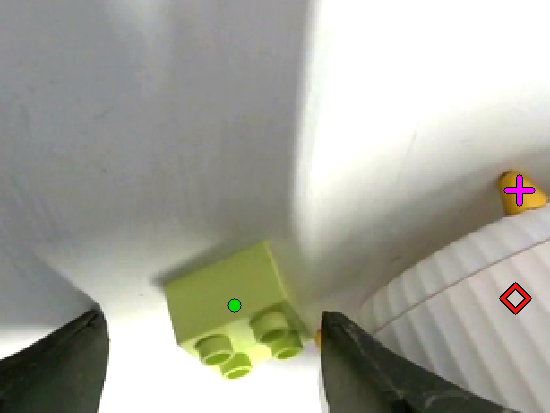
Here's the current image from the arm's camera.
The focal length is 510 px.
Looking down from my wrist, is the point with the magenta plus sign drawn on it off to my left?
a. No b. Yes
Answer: a. No
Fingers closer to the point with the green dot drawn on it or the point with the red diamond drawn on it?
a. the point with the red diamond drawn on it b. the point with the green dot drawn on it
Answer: b. the point with the green dot drawn on it
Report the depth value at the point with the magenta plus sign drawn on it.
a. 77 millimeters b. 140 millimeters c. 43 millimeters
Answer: b. 140 millimeters
